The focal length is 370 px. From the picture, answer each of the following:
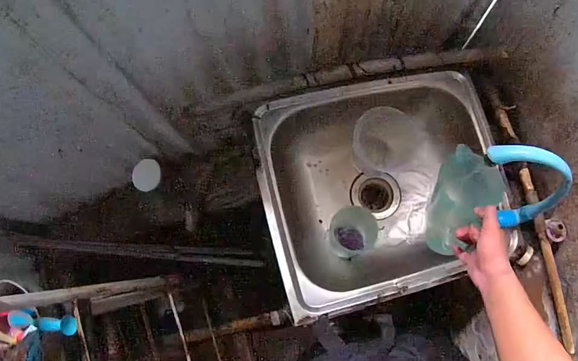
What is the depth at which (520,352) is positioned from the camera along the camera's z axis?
35.1 centimetres

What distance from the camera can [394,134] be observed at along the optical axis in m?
0.774

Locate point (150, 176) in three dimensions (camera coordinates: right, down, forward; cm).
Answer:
(-39.4, -2.3, 100.7)

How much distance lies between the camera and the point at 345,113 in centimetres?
78.4

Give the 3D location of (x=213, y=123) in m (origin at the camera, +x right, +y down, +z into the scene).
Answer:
(-0.192, -0.146, 0.924)

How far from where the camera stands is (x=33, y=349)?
454 millimetres

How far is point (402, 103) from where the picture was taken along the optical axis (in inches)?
29.55

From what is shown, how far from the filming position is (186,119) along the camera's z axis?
909 mm

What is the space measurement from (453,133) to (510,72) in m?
0.196

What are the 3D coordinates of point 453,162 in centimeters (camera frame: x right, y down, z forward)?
(27.0, -3.6, 57.7)

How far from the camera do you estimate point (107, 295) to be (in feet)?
2.176

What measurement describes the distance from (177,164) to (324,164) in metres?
0.432

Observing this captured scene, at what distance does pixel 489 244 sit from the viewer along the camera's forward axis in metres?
0.453

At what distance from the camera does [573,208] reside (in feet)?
1.884
